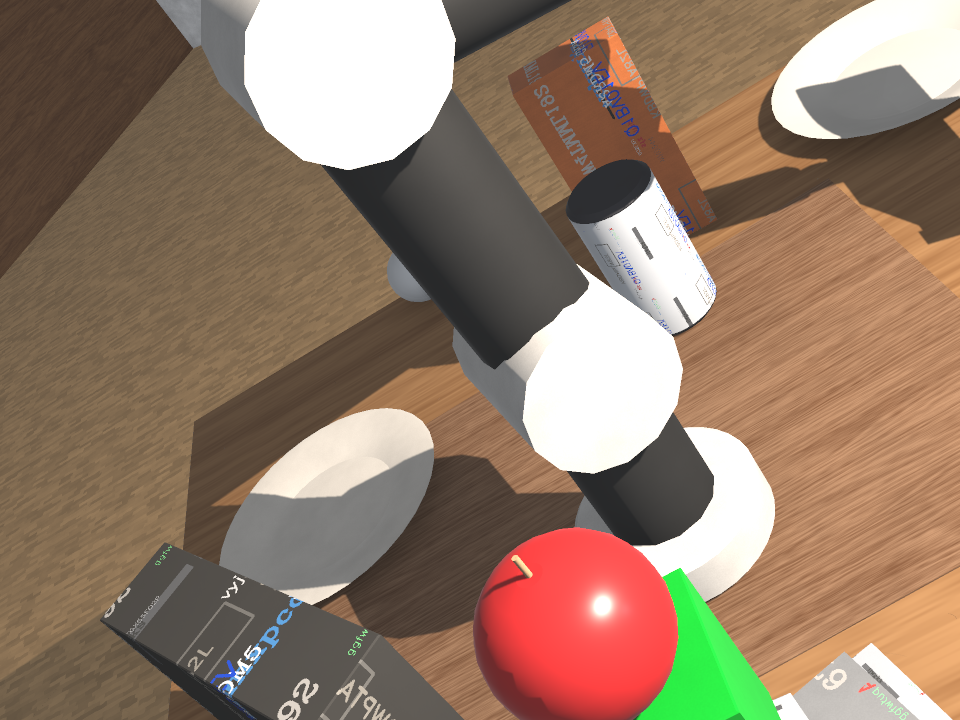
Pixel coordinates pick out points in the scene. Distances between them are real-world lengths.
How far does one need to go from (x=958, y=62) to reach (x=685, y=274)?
0.29 meters

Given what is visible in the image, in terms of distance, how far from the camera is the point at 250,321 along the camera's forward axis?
2.90 metres

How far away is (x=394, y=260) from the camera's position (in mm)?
1081

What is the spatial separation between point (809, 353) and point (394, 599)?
0.33 metres

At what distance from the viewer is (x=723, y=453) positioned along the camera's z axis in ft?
2.35

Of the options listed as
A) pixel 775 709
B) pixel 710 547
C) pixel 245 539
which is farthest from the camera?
pixel 245 539

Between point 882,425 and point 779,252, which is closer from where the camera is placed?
point 882,425

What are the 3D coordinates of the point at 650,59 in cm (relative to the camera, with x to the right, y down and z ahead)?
(39.4, -69.5, 276.7)

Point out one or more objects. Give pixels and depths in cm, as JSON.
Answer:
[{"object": "can", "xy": [641, 244], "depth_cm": 82.6}]

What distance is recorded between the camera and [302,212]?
10.538 feet

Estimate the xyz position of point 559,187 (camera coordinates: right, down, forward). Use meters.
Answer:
(0.170, -0.370, 2.564)

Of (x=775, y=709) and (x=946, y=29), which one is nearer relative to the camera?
(x=775, y=709)

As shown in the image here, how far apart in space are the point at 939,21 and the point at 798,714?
683 millimetres

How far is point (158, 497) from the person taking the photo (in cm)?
252.6

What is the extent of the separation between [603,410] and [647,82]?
2202 millimetres

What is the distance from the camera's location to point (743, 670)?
0.48 m

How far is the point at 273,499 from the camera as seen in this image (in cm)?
98.9

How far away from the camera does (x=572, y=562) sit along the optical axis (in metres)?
0.41
